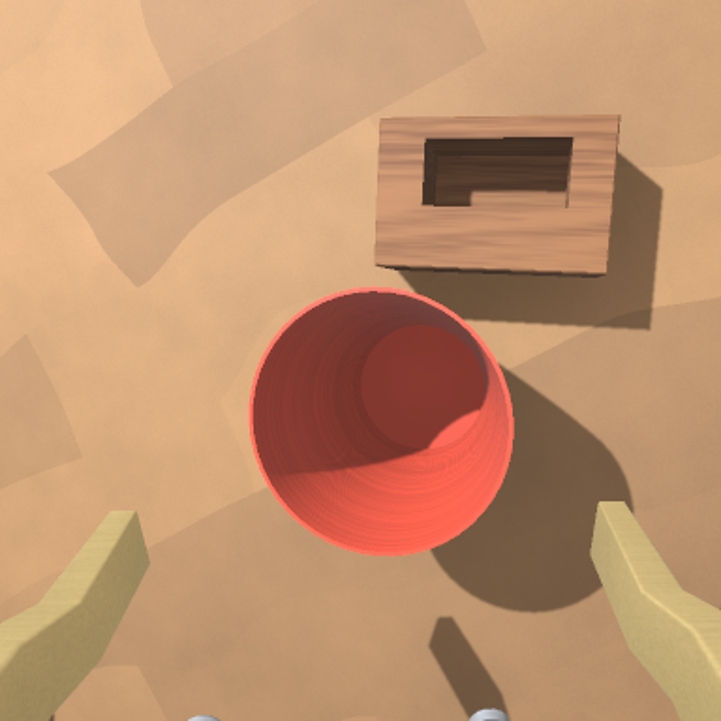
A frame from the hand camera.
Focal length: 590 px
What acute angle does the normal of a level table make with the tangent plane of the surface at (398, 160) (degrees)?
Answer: approx. 90°
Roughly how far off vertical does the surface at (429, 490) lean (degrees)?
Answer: approx. 10°
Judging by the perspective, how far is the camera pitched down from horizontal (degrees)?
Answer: approx. 72°
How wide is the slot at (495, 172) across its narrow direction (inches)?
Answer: approx. 0.8 in
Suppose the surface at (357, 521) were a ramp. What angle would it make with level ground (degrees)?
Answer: approx. 81°
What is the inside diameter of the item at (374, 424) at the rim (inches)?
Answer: approx. 2.6 in
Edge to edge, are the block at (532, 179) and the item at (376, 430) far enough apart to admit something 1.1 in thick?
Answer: no
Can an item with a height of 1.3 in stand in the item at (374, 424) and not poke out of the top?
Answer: yes
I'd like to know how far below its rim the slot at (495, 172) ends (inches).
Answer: approx. 0.9 in
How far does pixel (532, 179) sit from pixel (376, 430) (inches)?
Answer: approx. 3.9 in
